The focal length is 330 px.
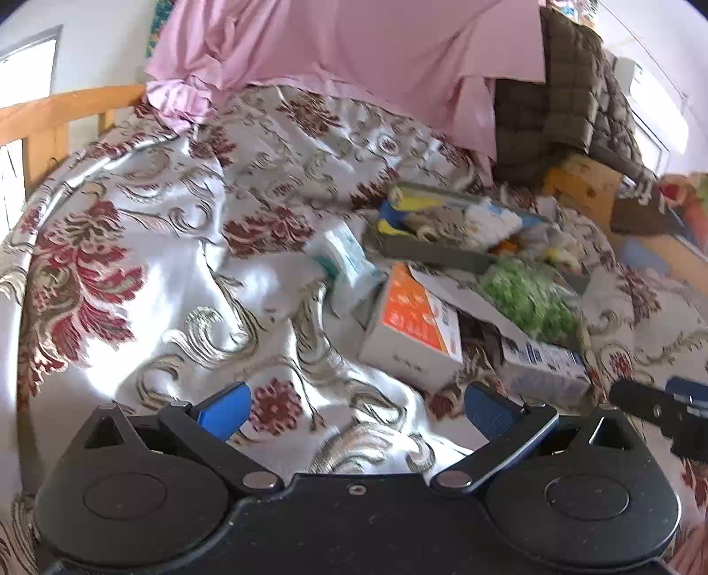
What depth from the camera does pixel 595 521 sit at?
0.04 m

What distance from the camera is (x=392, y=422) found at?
7.99 inches

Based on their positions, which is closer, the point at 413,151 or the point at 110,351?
the point at 110,351

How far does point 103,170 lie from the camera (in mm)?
303

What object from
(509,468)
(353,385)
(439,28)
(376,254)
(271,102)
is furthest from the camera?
(439,28)

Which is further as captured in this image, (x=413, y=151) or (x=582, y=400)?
(x=413, y=151)

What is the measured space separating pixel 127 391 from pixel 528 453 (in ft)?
0.68

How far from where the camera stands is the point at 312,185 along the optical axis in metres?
0.55

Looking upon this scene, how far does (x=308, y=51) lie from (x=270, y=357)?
1.02 metres

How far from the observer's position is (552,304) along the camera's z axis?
0.36 m

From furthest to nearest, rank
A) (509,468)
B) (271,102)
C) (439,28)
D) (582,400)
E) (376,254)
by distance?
(439,28)
(271,102)
(376,254)
(582,400)
(509,468)

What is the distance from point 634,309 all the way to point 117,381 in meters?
0.64

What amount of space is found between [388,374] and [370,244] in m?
0.26

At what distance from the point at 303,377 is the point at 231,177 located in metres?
0.45

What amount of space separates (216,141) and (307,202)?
23.9 centimetres

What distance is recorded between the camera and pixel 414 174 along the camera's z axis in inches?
26.78

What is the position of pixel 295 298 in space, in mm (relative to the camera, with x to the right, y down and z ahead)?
(-57, -6, 298)

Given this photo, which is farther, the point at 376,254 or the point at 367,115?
the point at 367,115

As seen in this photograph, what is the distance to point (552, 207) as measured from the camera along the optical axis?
0.64 metres

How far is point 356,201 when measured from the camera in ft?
1.93

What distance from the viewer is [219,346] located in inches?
9.08

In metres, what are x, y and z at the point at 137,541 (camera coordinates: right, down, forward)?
(-0.037, 0.040, 0.035)

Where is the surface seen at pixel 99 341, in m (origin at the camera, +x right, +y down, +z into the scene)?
(-0.164, 0.024, 0.162)
